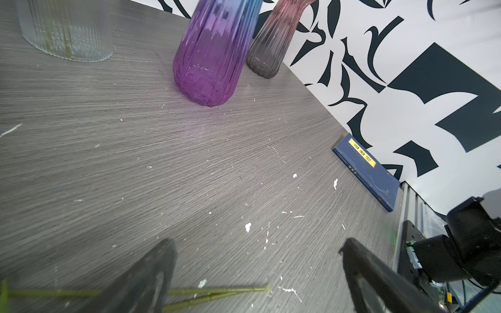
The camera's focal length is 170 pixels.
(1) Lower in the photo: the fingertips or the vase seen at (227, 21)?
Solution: The fingertips.
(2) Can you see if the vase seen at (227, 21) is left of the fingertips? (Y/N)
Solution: Y.
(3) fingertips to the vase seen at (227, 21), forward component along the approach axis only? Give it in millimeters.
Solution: 241mm.
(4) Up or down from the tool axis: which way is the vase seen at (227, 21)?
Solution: Up.
